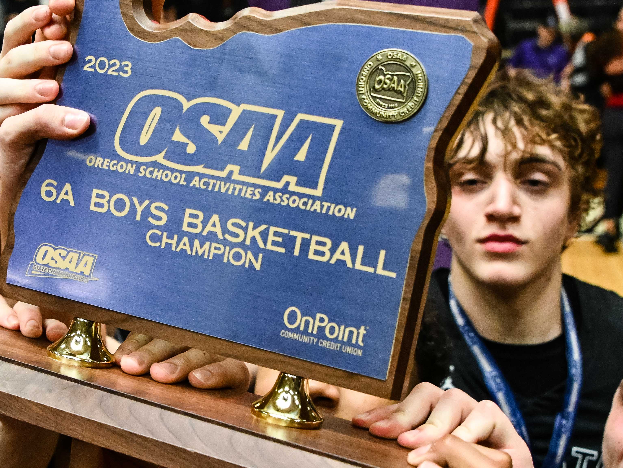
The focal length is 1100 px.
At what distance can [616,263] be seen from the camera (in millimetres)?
9216

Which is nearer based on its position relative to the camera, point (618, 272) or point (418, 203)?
point (418, 203)

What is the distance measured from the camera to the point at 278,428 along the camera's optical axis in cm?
139

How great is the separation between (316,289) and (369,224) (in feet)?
0.35

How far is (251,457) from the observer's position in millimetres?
1298

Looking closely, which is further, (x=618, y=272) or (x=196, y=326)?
(x=618, y=272)

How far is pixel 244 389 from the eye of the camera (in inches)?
63.2

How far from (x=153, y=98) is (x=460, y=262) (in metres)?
1.43

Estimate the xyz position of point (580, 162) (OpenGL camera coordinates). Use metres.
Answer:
(0.67, 0.17, -2.91)

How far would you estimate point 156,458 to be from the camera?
4.35 feet

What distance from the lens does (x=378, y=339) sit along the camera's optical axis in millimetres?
1389

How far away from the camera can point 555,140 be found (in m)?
2.80

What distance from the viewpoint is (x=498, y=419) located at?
4.60 ft

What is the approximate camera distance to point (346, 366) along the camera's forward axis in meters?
1.40

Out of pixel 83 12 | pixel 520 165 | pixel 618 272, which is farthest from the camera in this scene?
pixel 618 272

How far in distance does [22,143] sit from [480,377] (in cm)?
148

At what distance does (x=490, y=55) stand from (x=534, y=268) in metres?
1.44

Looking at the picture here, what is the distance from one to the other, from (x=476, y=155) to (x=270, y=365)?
1.46 m

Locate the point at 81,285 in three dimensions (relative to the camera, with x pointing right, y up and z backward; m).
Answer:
(-0.34, -0.07, -1.58)

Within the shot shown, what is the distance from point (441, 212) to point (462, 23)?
0.75 ft

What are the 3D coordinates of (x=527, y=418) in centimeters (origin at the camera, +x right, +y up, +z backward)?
(52, -45, -273)

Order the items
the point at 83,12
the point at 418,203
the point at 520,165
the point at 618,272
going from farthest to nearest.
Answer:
the point at 618,272 > the point at 520,165 > the point at 83,12 > the point at 418,203

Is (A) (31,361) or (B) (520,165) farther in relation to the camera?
(B) (520,165)
